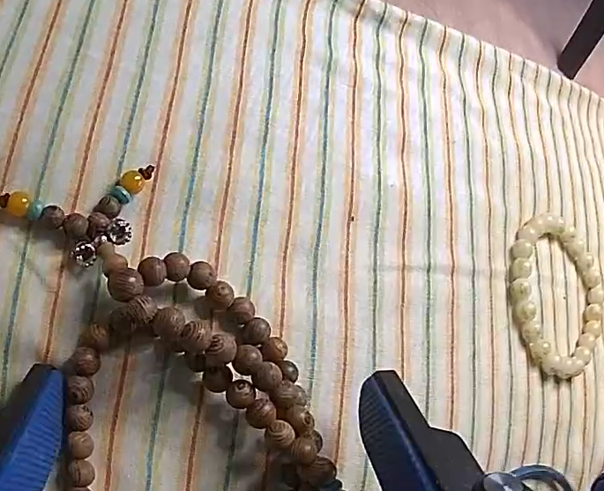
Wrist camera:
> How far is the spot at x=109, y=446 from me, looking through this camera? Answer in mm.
approx. 109 mm
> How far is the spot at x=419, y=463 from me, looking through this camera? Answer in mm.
approx. 87 mm
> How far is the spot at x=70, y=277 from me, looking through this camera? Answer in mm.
approx. 115 mm
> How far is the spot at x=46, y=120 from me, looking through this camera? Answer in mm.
approx. 121 mm
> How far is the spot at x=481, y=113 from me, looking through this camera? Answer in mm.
approx. 198 mm
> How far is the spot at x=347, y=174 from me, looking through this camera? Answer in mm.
approx. 158 mm
